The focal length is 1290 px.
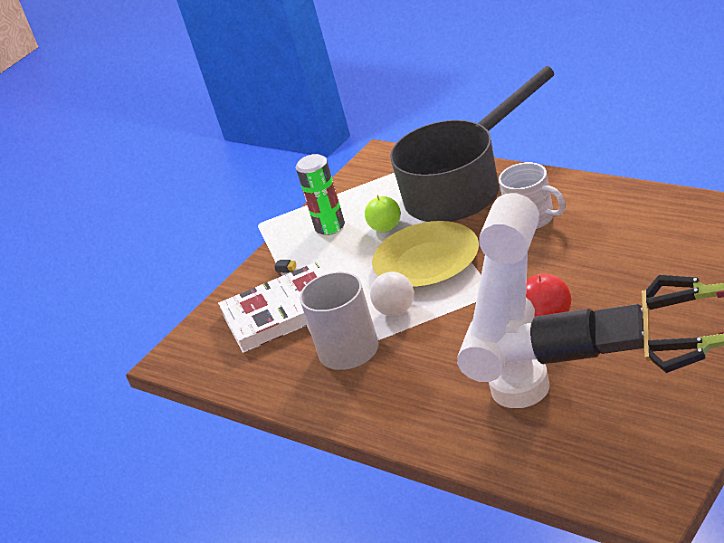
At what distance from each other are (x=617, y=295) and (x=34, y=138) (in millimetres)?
2828

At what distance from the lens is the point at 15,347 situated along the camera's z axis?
10.772ft

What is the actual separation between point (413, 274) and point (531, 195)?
223 mm

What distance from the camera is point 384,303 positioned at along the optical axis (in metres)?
1.913

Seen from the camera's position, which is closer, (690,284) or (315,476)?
(690,284)

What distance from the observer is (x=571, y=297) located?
1.890 m

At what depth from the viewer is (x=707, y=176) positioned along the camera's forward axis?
10.428 feet

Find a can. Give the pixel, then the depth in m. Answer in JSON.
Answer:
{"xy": [320, 195], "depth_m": 2.122}

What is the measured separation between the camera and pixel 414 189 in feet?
6.907

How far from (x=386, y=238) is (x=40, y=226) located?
1.938 meters

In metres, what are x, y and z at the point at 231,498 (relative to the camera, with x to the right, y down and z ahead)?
(-0.270, 0.468, 2.656)

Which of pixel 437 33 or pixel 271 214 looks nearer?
pixel 271 214

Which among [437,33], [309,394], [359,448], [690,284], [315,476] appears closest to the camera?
[690,284]

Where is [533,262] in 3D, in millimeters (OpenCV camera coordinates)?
(264, -13, 1978)

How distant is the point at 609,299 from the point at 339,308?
39.4 cm

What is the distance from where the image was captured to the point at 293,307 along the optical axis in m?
1.988

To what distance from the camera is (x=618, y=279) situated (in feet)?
6.226

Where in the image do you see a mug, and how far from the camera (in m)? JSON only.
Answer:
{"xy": [340, 326], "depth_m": 1.830}

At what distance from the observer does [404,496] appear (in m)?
2.545
